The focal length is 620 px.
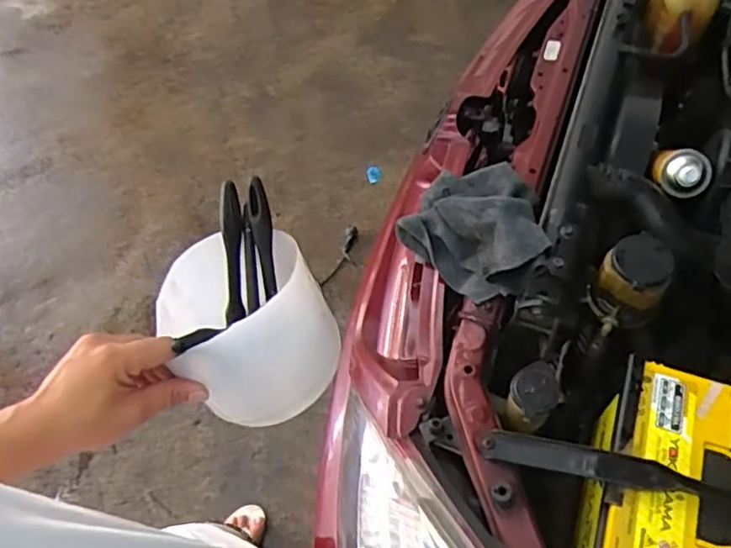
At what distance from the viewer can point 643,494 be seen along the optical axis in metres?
0.626

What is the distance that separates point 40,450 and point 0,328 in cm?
149.0

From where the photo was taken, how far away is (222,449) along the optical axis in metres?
1.613

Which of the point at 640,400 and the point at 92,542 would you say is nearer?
the point at 92,542

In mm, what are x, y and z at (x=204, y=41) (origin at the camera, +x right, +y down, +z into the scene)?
(-654, -947, 2517)

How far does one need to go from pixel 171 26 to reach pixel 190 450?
1670mm

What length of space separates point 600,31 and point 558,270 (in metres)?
0.497

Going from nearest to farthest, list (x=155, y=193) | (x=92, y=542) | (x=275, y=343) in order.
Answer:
(x=92, y=542), (x=275, y=343), (x=155, y=193)

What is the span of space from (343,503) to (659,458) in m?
0.410

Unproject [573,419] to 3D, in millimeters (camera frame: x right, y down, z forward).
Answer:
(328, 231, 976)

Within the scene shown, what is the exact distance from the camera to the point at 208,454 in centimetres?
160.6

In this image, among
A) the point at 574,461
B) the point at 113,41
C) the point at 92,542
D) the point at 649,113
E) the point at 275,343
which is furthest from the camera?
the point at 113,41

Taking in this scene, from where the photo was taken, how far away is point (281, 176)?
2.011 metres

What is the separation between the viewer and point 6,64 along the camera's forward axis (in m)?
2.281

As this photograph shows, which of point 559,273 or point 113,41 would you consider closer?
point 559,273

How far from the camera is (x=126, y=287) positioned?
73.85 inches

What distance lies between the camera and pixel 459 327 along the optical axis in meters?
0.784

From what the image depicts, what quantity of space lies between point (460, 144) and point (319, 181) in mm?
1113

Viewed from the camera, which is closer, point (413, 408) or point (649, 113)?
point (413, 408)

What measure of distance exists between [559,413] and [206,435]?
0.989 meters

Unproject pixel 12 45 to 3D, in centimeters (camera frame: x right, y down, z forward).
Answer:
(-131.7, -85.2, 230.4)

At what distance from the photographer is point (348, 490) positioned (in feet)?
2.779

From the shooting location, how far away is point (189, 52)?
95.84 inches
